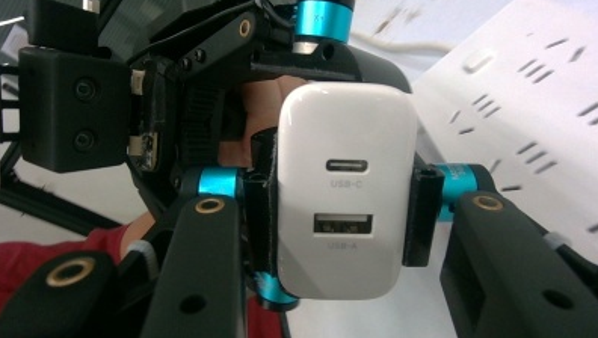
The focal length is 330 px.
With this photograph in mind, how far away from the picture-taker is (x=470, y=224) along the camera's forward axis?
0.225ft

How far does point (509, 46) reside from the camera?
0.171m

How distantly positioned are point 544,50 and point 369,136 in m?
0.132

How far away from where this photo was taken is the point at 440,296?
0.160 m

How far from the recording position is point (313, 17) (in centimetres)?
8.6

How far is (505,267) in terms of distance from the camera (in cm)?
5.6

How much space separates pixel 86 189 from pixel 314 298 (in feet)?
3.864

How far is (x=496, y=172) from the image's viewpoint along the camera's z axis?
0.459ft

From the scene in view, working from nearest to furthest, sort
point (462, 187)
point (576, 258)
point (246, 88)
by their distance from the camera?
point (576, 258) → point (462, 187) → point (246, 88)

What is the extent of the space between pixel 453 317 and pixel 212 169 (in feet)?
0.237

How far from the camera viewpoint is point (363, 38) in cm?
38.4

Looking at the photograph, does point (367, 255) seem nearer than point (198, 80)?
Yes

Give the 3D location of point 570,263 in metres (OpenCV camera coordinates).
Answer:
(0.056, 0.019, 0.066)

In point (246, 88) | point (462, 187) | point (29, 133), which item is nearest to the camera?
point (462, 187)

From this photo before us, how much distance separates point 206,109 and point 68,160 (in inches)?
2.26

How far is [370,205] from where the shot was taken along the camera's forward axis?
0.085 m

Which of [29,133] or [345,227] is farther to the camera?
[29,133]

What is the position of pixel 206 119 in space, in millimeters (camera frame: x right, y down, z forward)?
(-42, -22, 150)

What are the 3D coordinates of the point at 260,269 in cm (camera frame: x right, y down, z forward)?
(-1.1, 2.8, 9.3)

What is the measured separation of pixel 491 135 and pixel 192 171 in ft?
0.441

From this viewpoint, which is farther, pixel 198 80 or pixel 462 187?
pixel 198 80

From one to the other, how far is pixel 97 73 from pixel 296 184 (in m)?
0.101

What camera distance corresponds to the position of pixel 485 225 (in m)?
0.067
